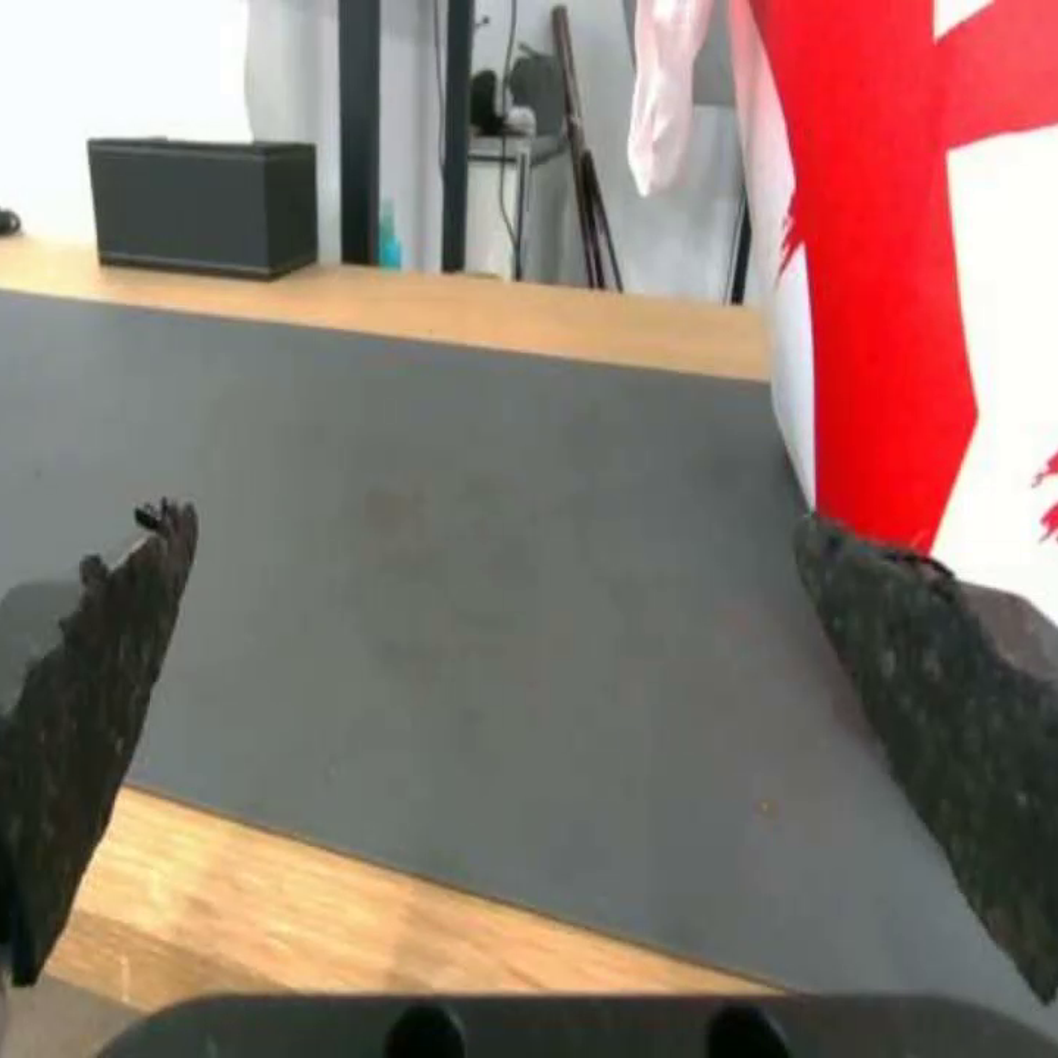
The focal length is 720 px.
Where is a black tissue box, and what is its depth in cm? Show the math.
Pixel: (190, 207)
Endpoints: (95, 203), (315, 212)
Size in the image = √((315 − 95)² + (212 − 203)²) = 220 px
Physical size ≈ 22.9 cm
Depth = focal length × physical size ÷ size in the image = 720 × 22.9 ÷ 220 = 74.9 cm
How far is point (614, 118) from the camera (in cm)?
278.2
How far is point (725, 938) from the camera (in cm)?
18.7
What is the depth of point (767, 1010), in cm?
5.2
